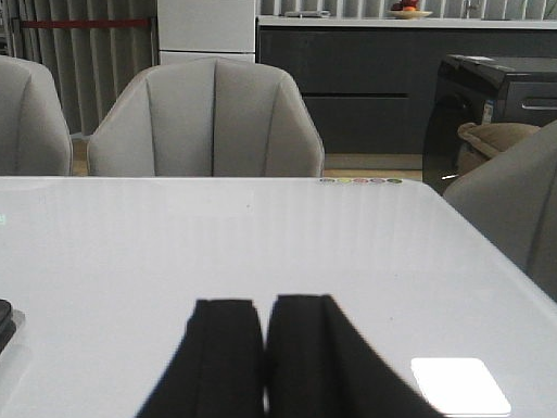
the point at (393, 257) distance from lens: 64.2cm
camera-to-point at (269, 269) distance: 59.9cm
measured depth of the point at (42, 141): 105.4cm
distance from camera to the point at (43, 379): 41.2cm
